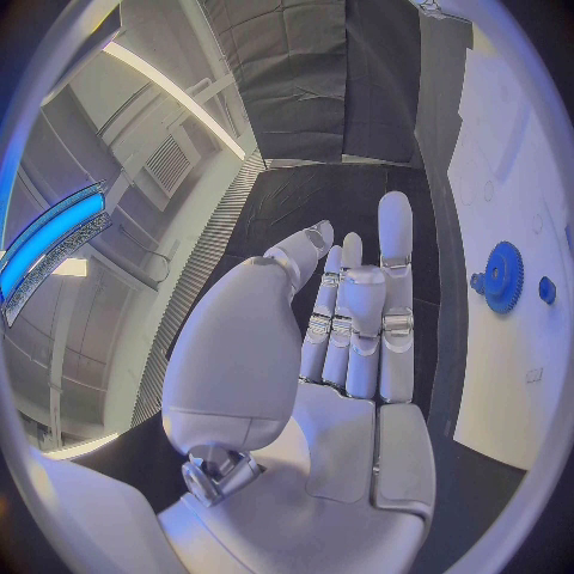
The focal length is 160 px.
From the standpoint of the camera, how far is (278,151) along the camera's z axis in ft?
4.25

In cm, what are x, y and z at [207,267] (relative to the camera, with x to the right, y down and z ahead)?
(-65.6, -13.6, 120.8)

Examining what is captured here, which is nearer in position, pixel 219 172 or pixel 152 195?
pixel 152 195

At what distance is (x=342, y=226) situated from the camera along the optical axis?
89.0 cm

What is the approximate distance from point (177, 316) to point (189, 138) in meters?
1.88

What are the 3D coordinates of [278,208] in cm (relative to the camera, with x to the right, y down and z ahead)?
(-8.5, -46.8, 114.1)

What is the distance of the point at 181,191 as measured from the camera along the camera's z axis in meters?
1.76

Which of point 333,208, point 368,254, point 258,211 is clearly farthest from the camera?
point 258,211

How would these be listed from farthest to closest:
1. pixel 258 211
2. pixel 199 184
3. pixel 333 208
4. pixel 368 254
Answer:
1. pixel 199 184
2. pixel 258 211
3. pixel 333 208
4. pixel 368 254

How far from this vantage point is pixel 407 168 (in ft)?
2.88

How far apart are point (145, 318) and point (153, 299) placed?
177 mm

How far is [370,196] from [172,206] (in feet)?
7.27

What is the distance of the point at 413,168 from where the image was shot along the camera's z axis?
86.1cm

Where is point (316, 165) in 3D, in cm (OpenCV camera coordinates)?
(21.9, -80.7, 118.9)

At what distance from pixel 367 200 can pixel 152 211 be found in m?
2.25

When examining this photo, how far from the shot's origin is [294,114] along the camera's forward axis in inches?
38.02

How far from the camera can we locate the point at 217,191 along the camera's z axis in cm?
164.5

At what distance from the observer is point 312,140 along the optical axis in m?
1.09

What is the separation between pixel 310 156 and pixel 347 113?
446 mm

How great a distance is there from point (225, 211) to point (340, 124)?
1.17m

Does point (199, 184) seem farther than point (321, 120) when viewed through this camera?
Yes

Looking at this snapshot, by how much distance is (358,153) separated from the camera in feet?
3.35
